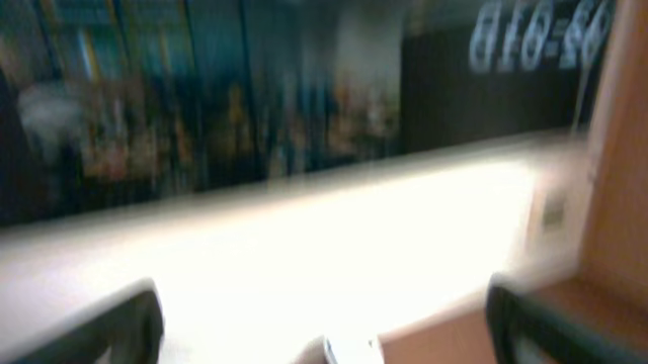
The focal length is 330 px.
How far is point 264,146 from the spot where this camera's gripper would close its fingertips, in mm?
499

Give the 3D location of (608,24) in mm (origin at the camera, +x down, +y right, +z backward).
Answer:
(-379, 677, -779)

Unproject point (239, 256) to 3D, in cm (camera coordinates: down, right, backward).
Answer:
(13.9, -16.2, -62.2)

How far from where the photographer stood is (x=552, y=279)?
3.111 ft

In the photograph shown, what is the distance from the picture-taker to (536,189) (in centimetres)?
86.1

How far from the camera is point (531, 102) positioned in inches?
30.17

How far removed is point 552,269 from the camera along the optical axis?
990mm

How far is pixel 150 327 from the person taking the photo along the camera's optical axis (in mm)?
92

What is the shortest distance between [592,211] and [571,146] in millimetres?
258

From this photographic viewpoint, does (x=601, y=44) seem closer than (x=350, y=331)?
No

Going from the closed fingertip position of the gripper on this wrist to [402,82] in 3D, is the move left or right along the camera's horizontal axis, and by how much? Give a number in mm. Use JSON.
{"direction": "right", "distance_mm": 150}

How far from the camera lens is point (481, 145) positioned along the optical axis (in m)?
0.752

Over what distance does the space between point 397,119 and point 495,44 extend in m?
0.271

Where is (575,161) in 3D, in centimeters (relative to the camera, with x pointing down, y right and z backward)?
(-5.9, 68.4, -88.7)

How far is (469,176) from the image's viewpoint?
76.4cm

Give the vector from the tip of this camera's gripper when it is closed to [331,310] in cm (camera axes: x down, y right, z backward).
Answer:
(25.5, 1.6, -64.4)

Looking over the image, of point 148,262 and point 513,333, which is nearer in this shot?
point 513,333

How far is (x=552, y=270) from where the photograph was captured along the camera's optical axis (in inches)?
38.90

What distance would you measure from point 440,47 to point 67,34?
23.94 inches

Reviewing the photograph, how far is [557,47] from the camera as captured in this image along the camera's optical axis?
74.5 centimetres

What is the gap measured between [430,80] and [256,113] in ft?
1.151

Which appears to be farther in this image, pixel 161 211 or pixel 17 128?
pixel 161 211

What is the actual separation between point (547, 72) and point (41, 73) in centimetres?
96.0

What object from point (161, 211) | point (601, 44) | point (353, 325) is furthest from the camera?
point (601, 44)

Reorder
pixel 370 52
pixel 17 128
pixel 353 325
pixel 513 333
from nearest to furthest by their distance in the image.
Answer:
1. pixel 513 333
2. pixel 17 128
3. pixel 370 52
4. pixel 353 325

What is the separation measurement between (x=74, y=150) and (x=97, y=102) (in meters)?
0.079

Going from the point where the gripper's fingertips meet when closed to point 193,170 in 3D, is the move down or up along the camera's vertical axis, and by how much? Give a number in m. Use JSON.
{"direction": "up", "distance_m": 0.055}
